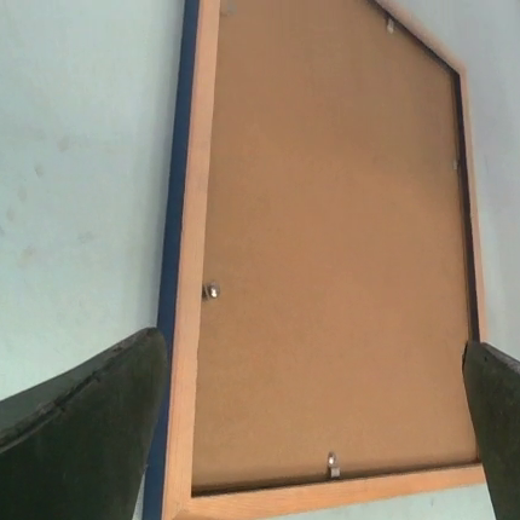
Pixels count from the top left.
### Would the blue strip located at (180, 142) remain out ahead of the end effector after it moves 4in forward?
yes

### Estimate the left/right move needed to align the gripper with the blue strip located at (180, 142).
I'd say 7.7cm left.

